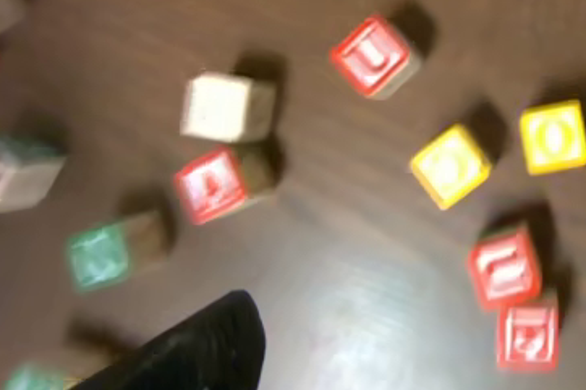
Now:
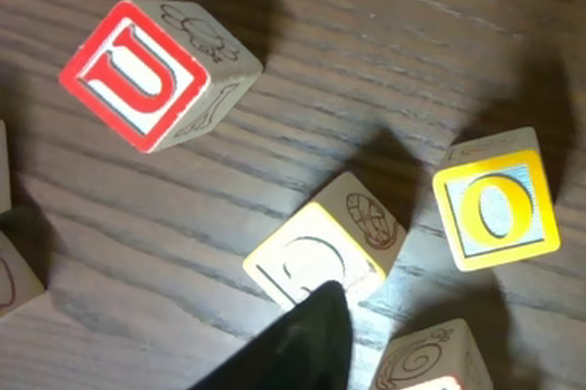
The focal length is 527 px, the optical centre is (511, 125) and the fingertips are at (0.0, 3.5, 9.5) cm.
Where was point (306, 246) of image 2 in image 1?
[445, 153]
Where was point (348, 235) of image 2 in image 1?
[470, 148]
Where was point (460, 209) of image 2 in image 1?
[534, 136]
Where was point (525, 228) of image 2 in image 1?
[569, 151]
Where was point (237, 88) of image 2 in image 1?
[411, 70]
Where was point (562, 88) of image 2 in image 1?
out of view
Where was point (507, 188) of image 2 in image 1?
[562, 127]
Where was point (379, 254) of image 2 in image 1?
[485, 163]
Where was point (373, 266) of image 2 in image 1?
[481, 168]
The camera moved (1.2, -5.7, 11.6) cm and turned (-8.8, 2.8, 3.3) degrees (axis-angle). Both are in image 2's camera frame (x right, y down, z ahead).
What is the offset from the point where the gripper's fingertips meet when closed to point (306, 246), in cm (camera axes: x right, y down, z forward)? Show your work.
In image 1: (445, 153)
Lens distortion: small
With the camera's turn undone = (445, 153) rotated by (8.8, -2.8, -3.3) degrees = (418, 76)
Parallax in y = 76 - 246 = -170 px
Pixels from centre = 76 - 125 = -49 px
Depth = (focal length * move down - pixels from centre * move ahead) / parallax = (527 * (-5.7) - (-49) * 11.6) / (-170) = (-3003.9 - (-568.4)) / (-170) = -2435.5 / (-170) = 14.3 cm
Right of the camera = (x - centre x) * depth / focal length = (306 - 511) * 14.3 / 527 = -5.6 cm
Down from the camera = (y - centre y) * depth / focal length = (246 - 125) * 14.3 / 527 = 3.3 cm
Offset = (right, down, depth) - fingertips = (-5.6, 3.3, 14.3) - (0.0, 3.5, 9.5) = (-5.6, -0.2, 4.8) cm
Would closing now pinch that exact spot? no
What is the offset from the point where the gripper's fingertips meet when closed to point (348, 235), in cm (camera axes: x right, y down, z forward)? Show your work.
In image 1: (470, 148)
Lens distortion: small
With the camera's turn undone = (470, 148) rotated by (8.8, -2.8, -3.3) degrees = (443, 70)
Parallax in y = 70 - 235 = -165 px
Pixels from centre = 70 - 125 = -55 px
Depth = (focal length * move down - pixels from centre * move ahead) / parallax = (527 * (-5.7) - (-55) * 11.6) / (-165) = (-3003.9 - (-638)) / (-165) = -2365.9 / (-165) = 14.3 cm
Right of the camera = (x - centre x) * depth / focal length = (348 - 511) * 14.3 / 527 = -4.4 cm
Down from the camera = (y - centre y) * depth / focal length = (235 - 125) * 14.3 / 527 = 3.0 cm
Offset = (right, down, depth) - fingertips = (-4.4, 3.0, 14.3) - (0.0, 3.5, 9.5) = (-4.4, -0.5, 4.8) cm
Would closing now pinch that exact spot? no
